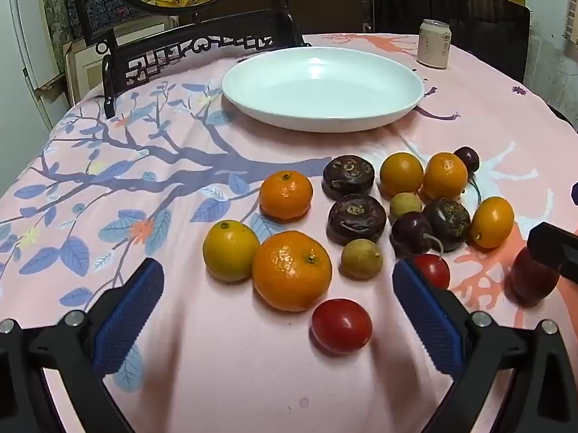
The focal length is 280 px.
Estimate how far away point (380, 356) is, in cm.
12.5
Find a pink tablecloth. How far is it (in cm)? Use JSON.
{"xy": [231, 370], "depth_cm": 12.7}
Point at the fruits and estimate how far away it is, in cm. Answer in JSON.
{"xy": [350, 219], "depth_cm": 18.3}
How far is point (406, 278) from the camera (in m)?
0.096
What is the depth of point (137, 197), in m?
0.239
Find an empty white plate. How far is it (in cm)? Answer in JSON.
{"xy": [323, 90], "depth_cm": 36.7}
